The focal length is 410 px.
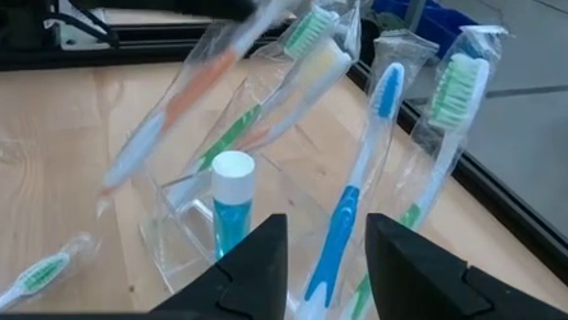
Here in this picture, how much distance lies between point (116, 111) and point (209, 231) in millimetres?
177

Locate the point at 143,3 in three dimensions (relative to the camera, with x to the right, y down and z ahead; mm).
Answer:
(-65, -72, 190)

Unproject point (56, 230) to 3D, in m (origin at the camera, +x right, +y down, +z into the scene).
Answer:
(-0.156, 0.048, 0.282)

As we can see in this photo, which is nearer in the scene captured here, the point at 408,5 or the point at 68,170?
the point at 68,170

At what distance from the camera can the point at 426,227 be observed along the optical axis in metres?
0.338

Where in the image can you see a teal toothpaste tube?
(231, 200)

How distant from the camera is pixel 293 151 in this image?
0.393 meters

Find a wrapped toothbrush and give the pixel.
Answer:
[210,64]

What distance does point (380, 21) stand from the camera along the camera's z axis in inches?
114.38

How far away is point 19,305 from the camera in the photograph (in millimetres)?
237

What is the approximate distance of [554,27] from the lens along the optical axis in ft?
12.719

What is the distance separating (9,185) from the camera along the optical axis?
1.003 ft

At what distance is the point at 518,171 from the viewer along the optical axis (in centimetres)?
196.9

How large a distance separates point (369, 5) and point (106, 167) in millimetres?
3123

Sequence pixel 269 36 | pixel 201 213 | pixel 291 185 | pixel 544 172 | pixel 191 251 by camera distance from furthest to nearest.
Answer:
pixel 544 172, pixel 269 36, pixel 291 185, pixel 201 213, pixel 191 251

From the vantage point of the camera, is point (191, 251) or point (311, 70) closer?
point (311, 70)

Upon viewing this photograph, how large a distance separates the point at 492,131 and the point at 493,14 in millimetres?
2213

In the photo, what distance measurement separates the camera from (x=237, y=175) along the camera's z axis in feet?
0.675

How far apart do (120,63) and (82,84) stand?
5.7cm

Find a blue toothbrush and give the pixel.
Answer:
(361, 157)
